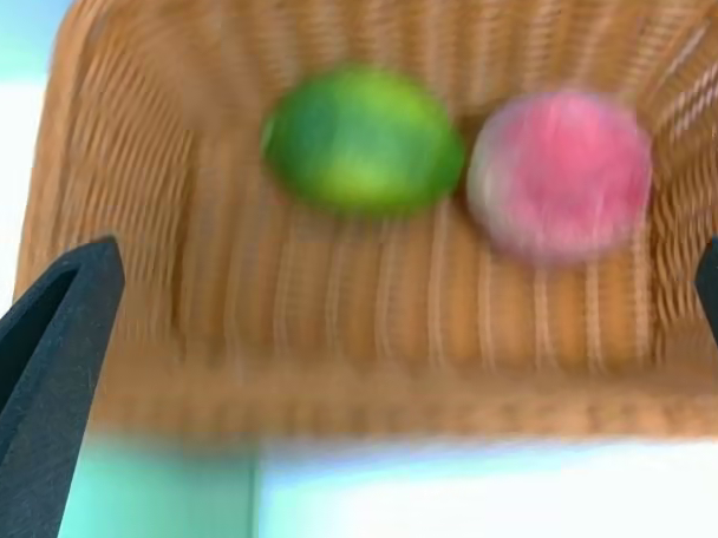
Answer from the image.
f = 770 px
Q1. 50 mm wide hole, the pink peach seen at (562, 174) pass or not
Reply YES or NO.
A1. NO

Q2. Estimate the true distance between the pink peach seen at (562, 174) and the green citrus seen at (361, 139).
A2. 0.080 m

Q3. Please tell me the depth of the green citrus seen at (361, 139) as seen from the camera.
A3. 0.311 m

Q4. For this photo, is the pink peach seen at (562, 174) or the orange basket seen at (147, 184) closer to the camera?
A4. The pink peach

